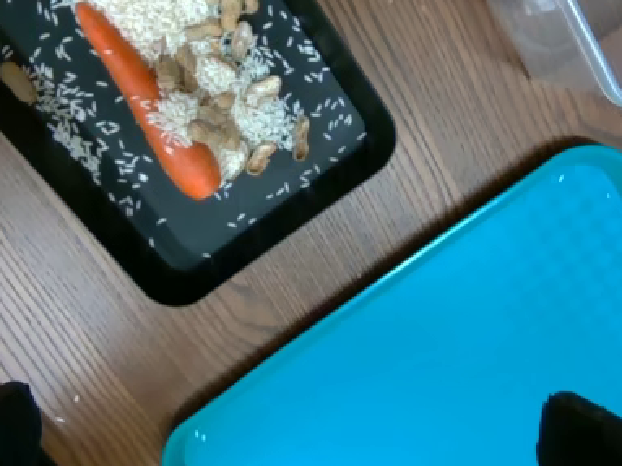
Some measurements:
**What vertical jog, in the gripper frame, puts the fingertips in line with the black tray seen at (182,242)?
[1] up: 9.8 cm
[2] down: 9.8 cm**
2

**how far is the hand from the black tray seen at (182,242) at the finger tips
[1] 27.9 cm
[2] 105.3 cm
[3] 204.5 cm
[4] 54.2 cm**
1

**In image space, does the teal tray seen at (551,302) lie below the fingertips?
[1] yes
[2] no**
2

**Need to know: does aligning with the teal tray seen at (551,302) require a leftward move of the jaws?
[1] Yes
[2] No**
2

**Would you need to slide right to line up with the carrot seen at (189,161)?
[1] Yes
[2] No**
2

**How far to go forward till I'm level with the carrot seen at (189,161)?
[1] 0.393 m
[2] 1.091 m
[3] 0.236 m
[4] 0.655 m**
3

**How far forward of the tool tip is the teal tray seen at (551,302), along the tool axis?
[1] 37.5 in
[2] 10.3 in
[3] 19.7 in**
2

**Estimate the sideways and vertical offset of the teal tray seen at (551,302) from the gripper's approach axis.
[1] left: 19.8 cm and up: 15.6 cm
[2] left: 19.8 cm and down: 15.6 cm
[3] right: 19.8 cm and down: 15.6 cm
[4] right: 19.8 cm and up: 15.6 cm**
3

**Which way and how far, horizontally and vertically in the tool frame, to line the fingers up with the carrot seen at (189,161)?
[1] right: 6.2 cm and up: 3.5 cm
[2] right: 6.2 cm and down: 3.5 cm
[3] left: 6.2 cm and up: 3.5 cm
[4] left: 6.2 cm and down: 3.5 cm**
4

